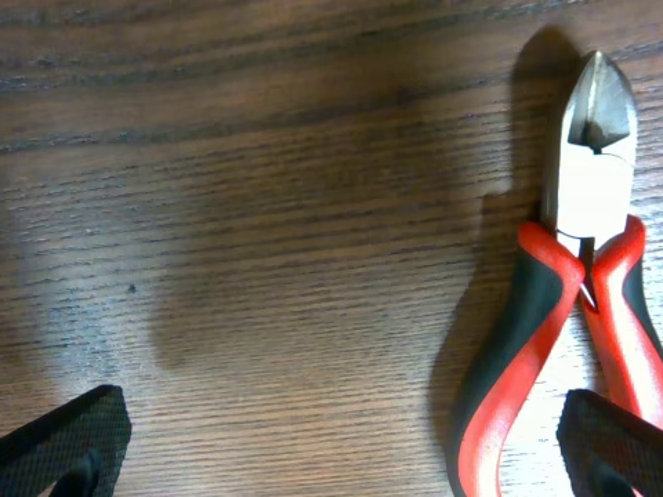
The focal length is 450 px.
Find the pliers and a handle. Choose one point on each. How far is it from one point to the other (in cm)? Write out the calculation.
Pliers: at (582, 249), depth ≈ 8.2 cm
Handle: at (547, 276), depth ≈ 8.2 cm
Difference in the image plane ≈ 0.8 cm
Depth difference = 8.2 − 8.2 = 0.0 cm
Distance = √(difference in the image plane² + depth difference²) = √(0.8² + 0.0²) = 0.8 cm
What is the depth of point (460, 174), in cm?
8.5
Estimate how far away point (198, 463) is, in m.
0.119
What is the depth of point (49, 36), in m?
0.075
